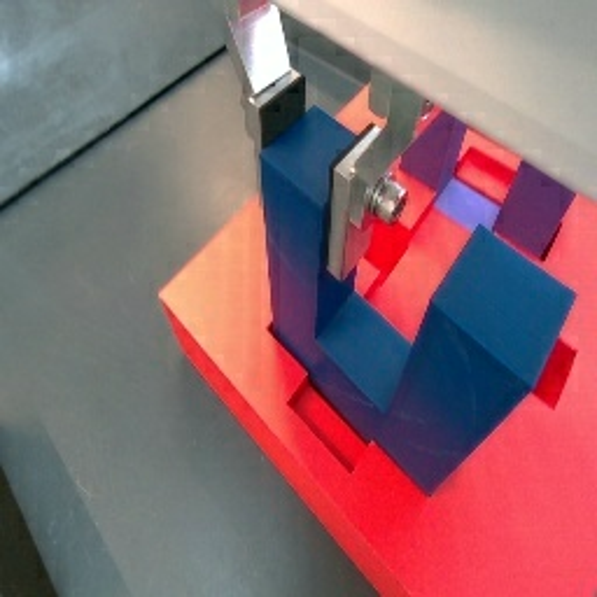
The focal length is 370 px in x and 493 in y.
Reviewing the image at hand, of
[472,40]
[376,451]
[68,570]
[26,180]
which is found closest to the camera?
[472,40]

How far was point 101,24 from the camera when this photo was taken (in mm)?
376

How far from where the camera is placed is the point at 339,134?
137mm

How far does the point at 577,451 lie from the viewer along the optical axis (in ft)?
0.558

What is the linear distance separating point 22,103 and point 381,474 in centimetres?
39.7

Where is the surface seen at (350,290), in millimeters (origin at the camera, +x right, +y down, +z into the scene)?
(30, -3, 184)

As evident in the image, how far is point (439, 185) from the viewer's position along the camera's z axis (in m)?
0.249

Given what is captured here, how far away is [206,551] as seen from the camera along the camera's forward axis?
0.206 metres

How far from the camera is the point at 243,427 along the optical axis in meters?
0.237

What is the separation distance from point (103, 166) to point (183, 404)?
22.0cm

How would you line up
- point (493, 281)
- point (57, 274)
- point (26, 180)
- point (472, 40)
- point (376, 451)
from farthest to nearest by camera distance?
point (26, 180), point (57, 274), point (376, 451), point (493, 281), point (472, 40)

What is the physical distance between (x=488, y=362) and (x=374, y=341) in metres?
0.079

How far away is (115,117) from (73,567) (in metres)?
0.318

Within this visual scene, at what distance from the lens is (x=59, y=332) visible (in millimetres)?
275

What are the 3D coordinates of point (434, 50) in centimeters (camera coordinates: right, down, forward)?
(2.7, -3.5, 6.8)

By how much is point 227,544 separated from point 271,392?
76mm

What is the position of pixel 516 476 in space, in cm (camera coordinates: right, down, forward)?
(10.4, 6.2, 16.6)

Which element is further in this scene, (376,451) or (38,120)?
(38,120)

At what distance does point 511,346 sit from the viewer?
98 millimetres

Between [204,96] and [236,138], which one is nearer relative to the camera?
[236,138]

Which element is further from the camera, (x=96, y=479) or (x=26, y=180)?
(x=26, y=180)

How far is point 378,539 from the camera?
15.7 centimetres
